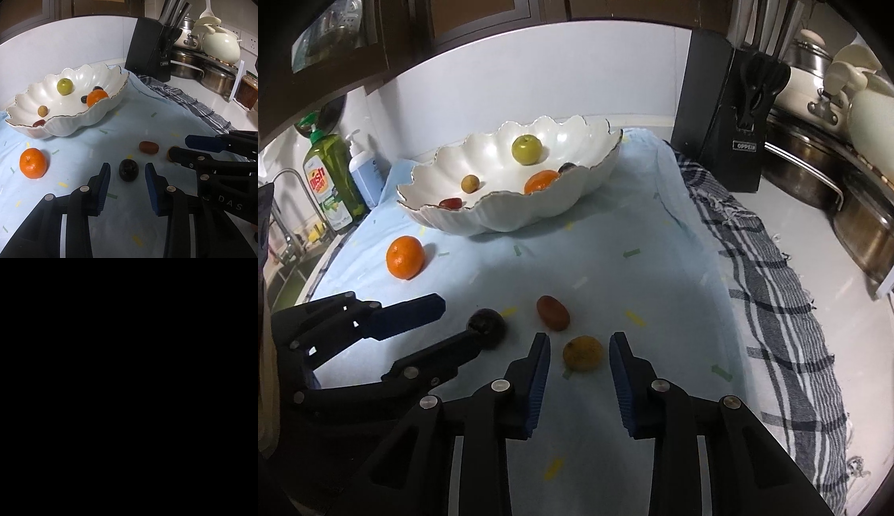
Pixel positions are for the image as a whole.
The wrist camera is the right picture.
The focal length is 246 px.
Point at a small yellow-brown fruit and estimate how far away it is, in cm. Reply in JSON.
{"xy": [583, 353], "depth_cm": 13.4}
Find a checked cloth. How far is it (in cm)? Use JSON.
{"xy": [774, 298], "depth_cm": 15.9}
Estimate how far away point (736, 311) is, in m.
0.158
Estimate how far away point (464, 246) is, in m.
0.235
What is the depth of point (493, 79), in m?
0.298
